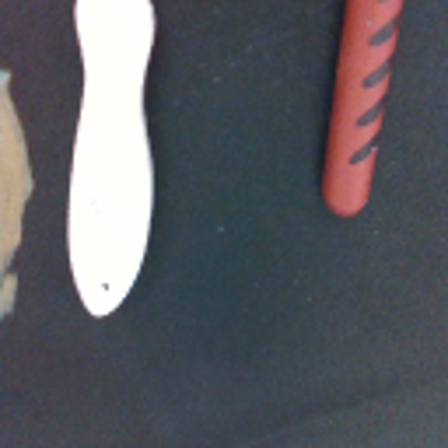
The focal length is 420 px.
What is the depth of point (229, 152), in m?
0.200
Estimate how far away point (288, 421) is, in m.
0.260
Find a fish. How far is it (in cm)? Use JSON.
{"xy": [113, 148], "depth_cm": 18.4}
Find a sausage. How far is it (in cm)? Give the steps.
Position in the image: (362, 106)
Endpoints: (335, 103), (383, 110)
Span in pixels = √((383 - 335)² + (110 - 103)²) = 49 px
Real span ≈ 2.0 cm
Depth = focal length × real span / span in pixels = 420 × 2.0 / 49 = 17.1 cm
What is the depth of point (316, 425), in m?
0.260
